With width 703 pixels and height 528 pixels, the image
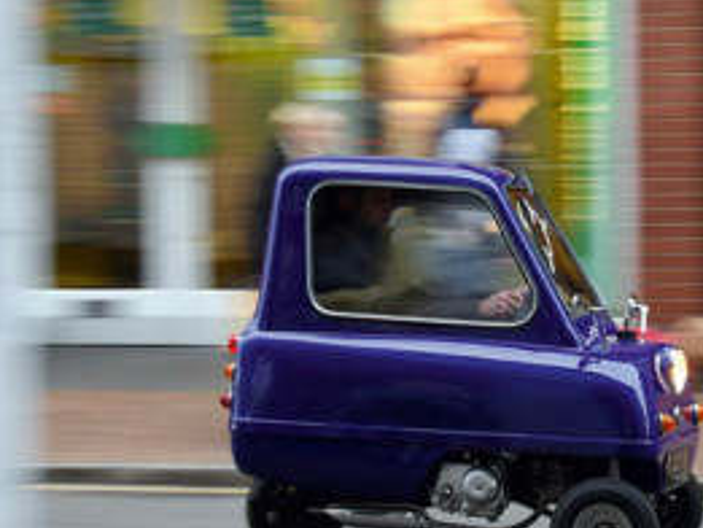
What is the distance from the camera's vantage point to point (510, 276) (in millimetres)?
8247

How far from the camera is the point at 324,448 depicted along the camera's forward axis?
8395 mm

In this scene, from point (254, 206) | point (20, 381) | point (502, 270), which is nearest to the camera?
point (20, 381)

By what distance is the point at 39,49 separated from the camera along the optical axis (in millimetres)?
16319

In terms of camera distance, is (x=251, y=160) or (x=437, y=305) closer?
(x=437, y=305)

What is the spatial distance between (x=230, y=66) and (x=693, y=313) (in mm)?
3927

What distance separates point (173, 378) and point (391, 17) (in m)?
2.93

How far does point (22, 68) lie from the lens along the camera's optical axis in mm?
3930

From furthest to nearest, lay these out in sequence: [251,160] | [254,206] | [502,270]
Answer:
[251,160], [254,206], [502,270]

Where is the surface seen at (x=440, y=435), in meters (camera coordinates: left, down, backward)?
(-0.34, 0.66, -8.26)

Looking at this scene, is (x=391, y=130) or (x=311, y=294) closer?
(x=311, y=294)

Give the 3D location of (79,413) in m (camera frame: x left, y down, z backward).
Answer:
(1.67, 0.92, -13.46)

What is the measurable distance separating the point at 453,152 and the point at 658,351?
254 inches

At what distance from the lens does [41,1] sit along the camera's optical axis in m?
16.2

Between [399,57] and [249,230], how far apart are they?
7.45 ft

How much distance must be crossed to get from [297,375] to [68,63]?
824 cm

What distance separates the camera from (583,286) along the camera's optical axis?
339 inches

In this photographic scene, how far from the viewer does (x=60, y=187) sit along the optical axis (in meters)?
16.2

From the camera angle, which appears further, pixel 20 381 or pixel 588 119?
pixel 588 119

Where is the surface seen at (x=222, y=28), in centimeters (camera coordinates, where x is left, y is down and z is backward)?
(95, -173, -1578)

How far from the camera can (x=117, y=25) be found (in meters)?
16.1

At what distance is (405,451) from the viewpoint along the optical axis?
327 inches

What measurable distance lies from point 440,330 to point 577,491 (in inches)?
32.4
